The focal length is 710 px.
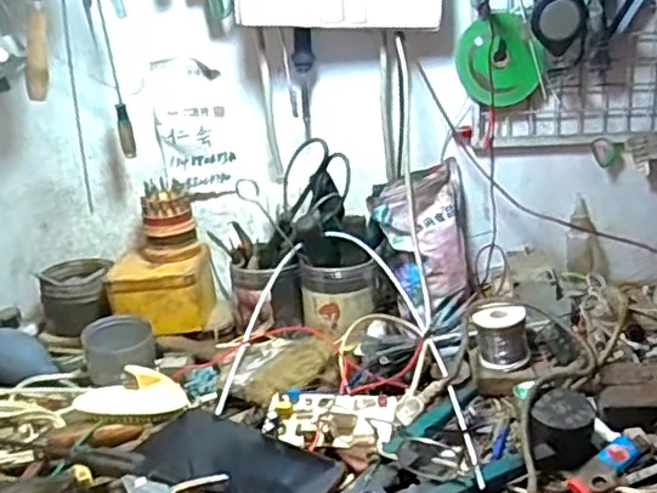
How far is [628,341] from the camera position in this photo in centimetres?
66.9

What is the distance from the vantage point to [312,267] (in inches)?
30.91

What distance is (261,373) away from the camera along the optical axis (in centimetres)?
70.2

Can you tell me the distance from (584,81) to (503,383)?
37.4 centimetres

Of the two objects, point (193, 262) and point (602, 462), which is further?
point (193, 262)

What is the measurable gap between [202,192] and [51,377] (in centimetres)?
25.2

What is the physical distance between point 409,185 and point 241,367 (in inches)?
10.19

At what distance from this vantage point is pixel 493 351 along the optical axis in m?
0.690

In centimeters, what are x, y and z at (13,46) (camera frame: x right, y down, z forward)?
(-30.7, -19.8, 77.0)

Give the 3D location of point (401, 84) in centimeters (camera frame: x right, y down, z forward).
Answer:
(8.1, -17.8, 78.2)

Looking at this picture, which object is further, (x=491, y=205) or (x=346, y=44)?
(x=491, y=205)

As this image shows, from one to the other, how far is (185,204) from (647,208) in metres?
0.567

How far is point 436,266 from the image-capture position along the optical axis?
78.3cm

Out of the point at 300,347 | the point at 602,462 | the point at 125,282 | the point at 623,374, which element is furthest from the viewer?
the point at 125,282

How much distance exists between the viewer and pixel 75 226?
893mm

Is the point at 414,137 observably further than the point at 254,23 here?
Yes

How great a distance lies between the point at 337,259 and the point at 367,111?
17.4cm

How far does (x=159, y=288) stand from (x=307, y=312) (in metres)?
0.159

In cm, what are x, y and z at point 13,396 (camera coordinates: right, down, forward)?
(-29.7, 14.5, 74.0)

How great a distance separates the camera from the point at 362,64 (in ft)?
2.590

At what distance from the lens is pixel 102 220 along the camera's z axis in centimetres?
88.4

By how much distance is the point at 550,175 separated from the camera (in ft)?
2.777

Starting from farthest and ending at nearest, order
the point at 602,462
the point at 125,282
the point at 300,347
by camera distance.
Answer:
the point at 125,282 → the point at 300,347 → the point at 602,462
